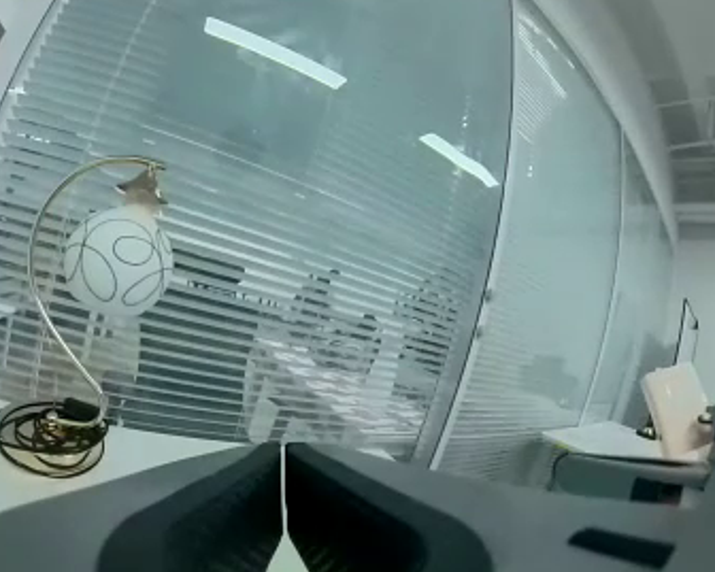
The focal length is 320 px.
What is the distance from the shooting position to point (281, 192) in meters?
0.512

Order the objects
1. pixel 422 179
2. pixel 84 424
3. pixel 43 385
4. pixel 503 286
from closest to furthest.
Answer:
pixel 84 424
pixel 43 385
pixel 422 179
pixel 503 286

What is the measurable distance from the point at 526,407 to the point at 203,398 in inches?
38.45

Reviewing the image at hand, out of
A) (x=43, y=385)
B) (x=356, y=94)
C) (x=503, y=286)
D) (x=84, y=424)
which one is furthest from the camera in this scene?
(x=503, y=286)

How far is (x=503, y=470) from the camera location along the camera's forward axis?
983 mm

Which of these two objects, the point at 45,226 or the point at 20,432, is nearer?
the point at 20,432

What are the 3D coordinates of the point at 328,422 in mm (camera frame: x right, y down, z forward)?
(-50, 271, 611)

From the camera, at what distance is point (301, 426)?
22.74 inches

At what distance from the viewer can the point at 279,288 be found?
0.526 metres

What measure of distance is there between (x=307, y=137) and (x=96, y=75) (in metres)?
0.359

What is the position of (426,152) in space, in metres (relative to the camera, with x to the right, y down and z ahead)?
(0.155, -0.285, 0.677)

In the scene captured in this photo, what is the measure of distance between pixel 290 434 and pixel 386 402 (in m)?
0.224

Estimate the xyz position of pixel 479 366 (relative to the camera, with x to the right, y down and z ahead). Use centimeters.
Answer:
(31.6, 20.2, 81.5)

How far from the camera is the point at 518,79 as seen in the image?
85.0 centimetres

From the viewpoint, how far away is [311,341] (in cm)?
56.9

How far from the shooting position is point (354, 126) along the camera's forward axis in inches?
22.69

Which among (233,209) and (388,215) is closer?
(233,209)

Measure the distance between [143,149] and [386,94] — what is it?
47.4cm

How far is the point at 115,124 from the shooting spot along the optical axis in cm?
35.8

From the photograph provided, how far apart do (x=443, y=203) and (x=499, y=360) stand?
44.8 centimetres

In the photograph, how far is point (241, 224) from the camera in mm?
480

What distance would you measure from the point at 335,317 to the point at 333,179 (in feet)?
0.824

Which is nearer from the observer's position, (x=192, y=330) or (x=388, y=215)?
(x=192, y=330)
